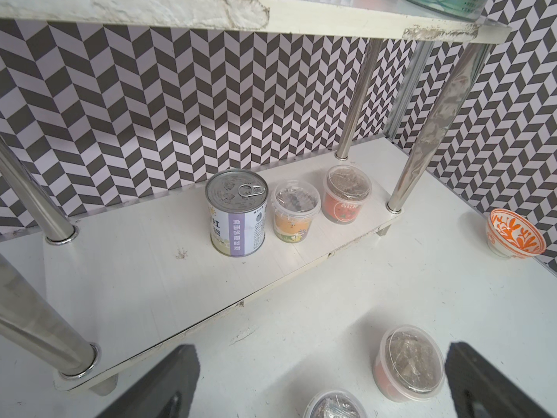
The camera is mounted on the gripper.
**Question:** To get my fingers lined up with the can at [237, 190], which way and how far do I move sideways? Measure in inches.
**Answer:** Left: 3.5 in

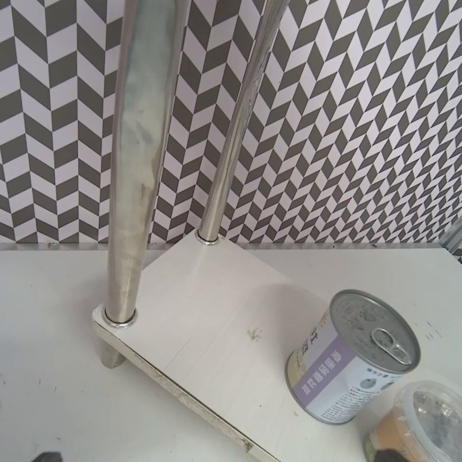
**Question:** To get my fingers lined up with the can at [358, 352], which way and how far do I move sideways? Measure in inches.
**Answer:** Right: 4.5 in

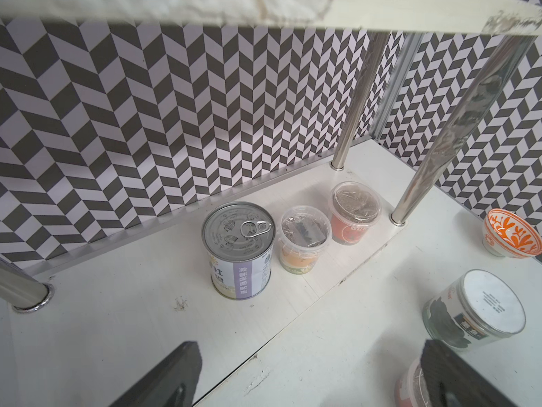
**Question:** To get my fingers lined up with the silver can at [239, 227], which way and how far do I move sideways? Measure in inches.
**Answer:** Left: 2.5 in

